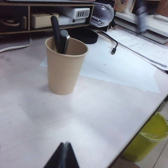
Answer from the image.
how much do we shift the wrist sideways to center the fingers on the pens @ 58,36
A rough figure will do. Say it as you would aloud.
Left twenty-nine millimetres.
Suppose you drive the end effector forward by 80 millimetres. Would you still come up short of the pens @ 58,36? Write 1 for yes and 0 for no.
1
